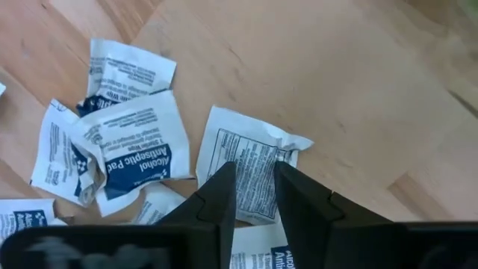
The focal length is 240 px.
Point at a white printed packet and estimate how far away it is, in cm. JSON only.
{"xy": [135, 130], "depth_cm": 11.6}
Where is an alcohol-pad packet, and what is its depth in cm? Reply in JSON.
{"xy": [60, 169], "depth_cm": 12.8}
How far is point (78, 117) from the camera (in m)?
0.117
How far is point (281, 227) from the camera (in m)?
0.115
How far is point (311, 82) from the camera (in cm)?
10.7
